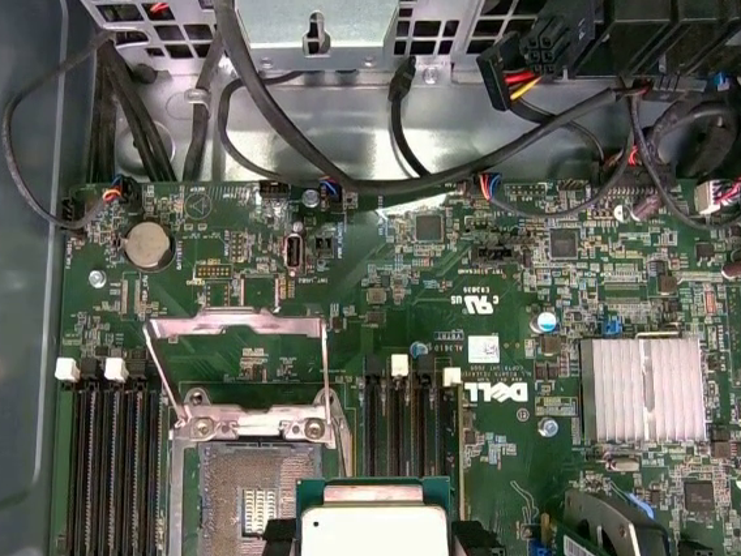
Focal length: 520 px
Query: How wide should I open the fingers to get around the finned heatsink near [641, 384]?
A. 3.2 cm
B. 6.8 cm
C. 4.6 cm
D. 10.0 cm
Result: C. 4.6 cm
